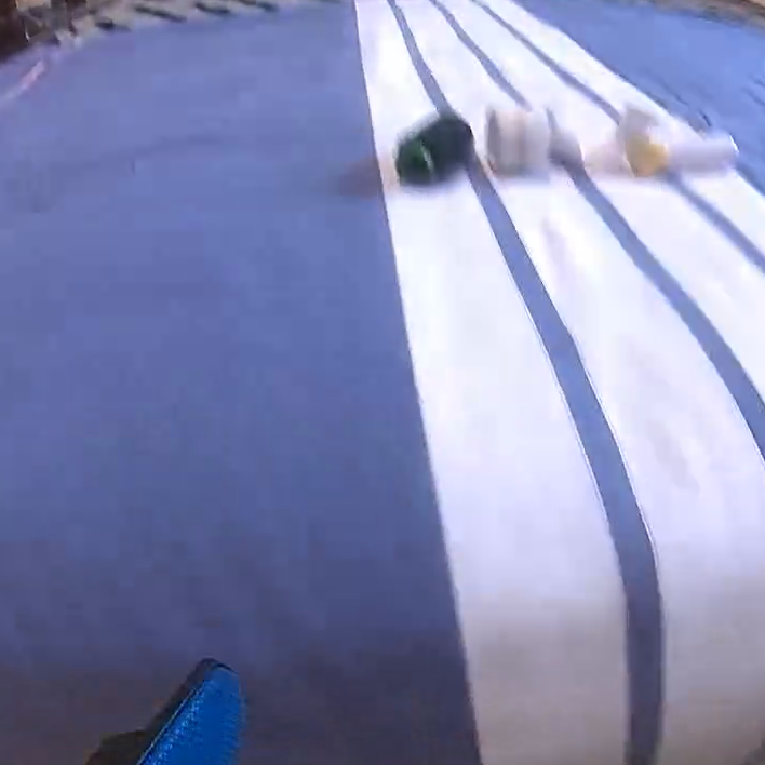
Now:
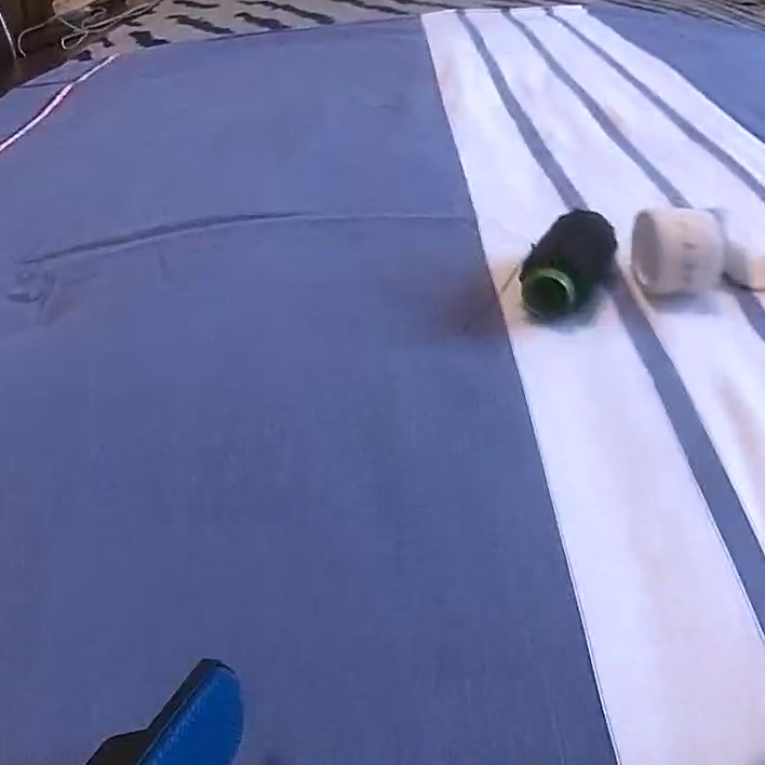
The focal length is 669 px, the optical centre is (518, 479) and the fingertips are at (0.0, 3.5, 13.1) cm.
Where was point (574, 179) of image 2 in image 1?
[452, 102]
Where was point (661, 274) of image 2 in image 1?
[502, 153]
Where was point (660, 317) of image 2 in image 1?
[502, 183]
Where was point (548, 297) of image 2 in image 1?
[416, 172]
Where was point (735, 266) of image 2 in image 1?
[563, 147]
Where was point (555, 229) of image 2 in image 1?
[423, 124]
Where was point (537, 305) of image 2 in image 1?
[406, 177]
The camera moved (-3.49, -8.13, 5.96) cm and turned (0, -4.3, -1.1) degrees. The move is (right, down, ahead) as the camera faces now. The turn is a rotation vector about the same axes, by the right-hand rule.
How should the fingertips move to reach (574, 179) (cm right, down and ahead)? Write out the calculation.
Same point in image 1: (452, 102)
Lens distortion: too large to triangulate
Depth ≈ 31.5 cm
Right of the camera ≈ 2.8 cm
Down from the camera ≈ -15.2 cm
Offset = (right, down, depth) - fingertips = (2.8, -15.2, 31.5) - (0.0, 3.5, 13.1) = (2.8, -18.7, 18.4) cm
Between the fingers? no
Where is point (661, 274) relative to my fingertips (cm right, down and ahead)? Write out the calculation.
Same point in image 1: (502, 153)
Lens distortion: too large to triangulate
Depth ≈ 22.7 cm
Right of the camera ≈ 5.1 cm
Down from the camera ≈ -7.3 cm
Offset = (right, down, depth) - fingertips = (5.1, -7.3, 22.7) - (0.0, 3.5, 13.1) = (5.1, -10.8, 9.6) cm
Between the fingers? no
